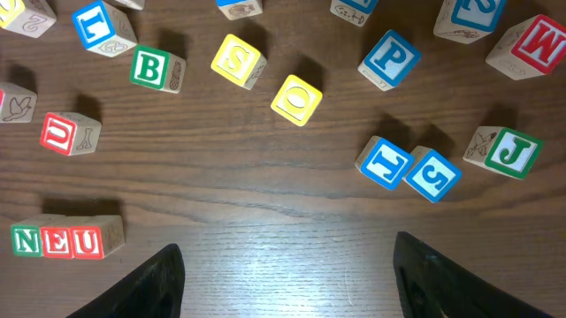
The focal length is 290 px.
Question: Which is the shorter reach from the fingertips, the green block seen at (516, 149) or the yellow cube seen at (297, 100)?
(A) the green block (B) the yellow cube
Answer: B

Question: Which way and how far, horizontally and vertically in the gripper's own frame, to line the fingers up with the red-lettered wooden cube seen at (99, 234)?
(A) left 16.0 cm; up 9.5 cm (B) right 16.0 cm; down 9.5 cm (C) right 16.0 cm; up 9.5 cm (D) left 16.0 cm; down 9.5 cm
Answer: D

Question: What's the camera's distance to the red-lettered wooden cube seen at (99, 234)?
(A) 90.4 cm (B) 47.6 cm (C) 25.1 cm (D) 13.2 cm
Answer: C

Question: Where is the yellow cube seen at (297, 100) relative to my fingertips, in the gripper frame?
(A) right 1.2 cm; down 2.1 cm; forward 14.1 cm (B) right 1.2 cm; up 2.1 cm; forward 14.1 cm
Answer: B

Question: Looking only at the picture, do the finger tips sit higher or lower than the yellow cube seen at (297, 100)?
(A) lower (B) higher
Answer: A

